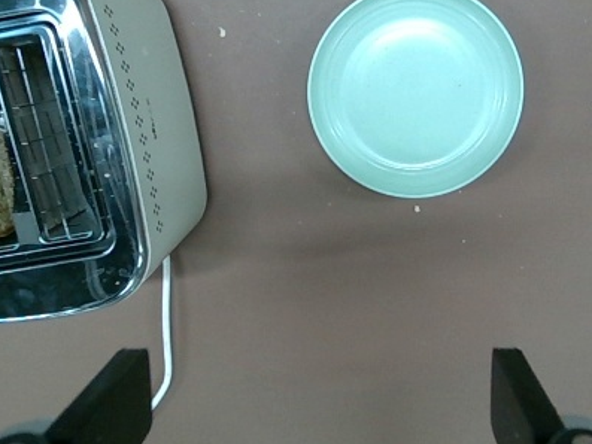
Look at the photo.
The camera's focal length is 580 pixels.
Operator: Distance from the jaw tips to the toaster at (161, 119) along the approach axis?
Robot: about 29.6 cm
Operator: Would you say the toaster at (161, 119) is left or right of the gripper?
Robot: left
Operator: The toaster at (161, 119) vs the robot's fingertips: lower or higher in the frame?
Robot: higher
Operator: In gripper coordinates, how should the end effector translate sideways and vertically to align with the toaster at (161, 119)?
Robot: 14.6 cm left / 5.4 cm up
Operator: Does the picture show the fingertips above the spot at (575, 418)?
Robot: yes
